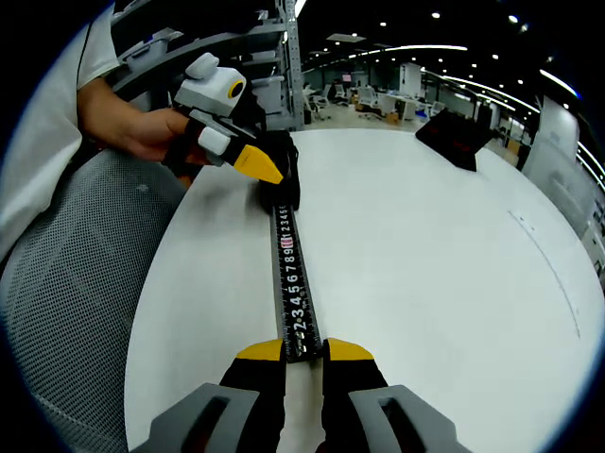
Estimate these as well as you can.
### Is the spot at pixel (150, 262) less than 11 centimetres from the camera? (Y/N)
N.

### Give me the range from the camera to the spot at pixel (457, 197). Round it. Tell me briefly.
Looks like 25 centimetres.

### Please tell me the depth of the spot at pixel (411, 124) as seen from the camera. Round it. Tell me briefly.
Depth: 338 centimetres.

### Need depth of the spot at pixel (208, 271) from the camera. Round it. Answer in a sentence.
The spot at pixel (208, 271) sits about 18 centimetres away.

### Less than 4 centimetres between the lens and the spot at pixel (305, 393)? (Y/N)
N.

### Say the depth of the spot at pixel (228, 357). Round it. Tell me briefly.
12 centimetres or so.

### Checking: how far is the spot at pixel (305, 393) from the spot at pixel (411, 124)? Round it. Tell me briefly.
Straight line: 480 centimetres.

